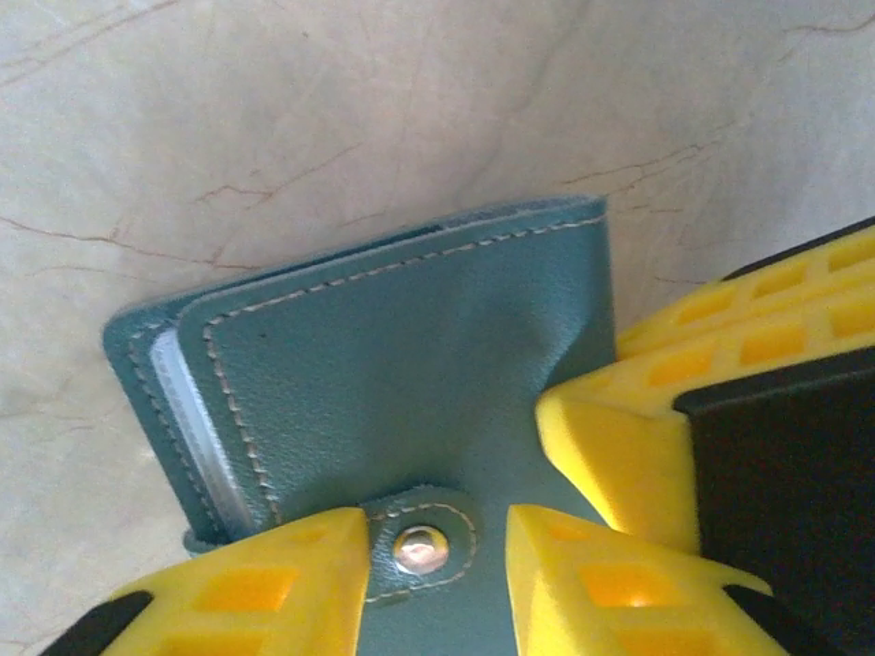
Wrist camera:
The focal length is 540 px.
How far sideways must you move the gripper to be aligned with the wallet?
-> Left by 10 millimetres.
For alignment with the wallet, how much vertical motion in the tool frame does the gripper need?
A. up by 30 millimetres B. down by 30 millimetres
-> A
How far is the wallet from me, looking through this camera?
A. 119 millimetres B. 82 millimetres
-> B
